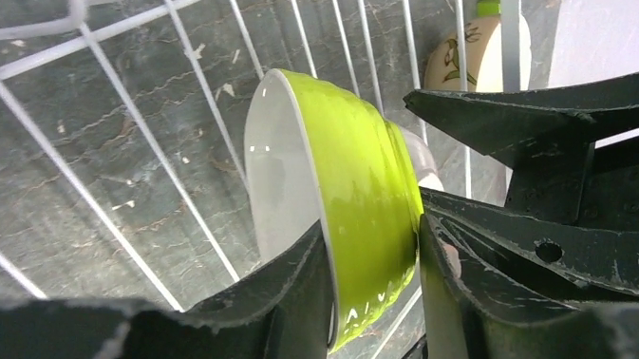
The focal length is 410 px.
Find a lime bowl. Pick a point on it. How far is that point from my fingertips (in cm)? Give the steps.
Where the fingertips would meet: pixel (376, 222), depth ~ 14.9 cm
Lime bowl: pixel (326, 154), depth ~ 12.1 cm
Forward = object depth - fingertip depth = 12.1 - 14.9 = -2.8 cm
Right of the fingertips ~ -1.4 cm
Down from the fingertips ~ -2.3 cm
Total distance = sqrt(forward**2 + right**2 + down**2) = sqrt((-2.8)**2 + (-1.4)**2 + (-2.3)**2) = 3.9 cm
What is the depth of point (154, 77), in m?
0.181
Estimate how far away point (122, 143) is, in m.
0.177
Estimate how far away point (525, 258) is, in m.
0.155
